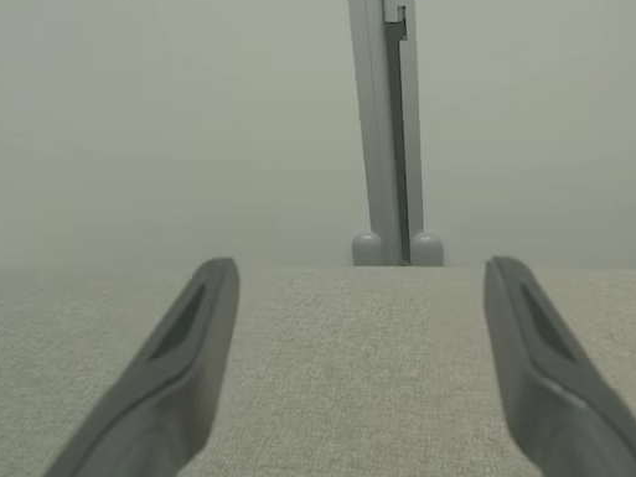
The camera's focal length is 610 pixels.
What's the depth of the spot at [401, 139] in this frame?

70.9 cm.

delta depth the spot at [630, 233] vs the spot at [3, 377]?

33.6 cm.

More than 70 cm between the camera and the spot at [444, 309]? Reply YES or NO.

NO.

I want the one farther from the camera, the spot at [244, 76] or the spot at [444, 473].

The spot at [244, 76].

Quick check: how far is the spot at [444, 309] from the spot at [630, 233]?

42.5 cm.

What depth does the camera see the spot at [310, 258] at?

79.0 cm.

